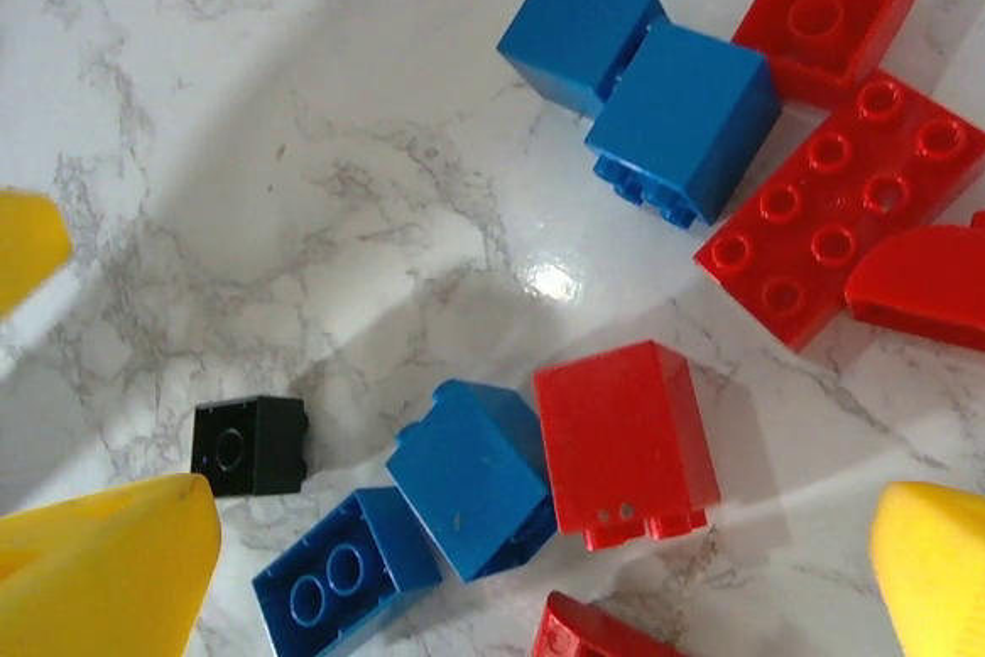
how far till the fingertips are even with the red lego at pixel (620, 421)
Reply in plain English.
Something like 52 mm.

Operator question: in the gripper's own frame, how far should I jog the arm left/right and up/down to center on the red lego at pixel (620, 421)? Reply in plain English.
Move 17 mm to the right and 25 mm down.

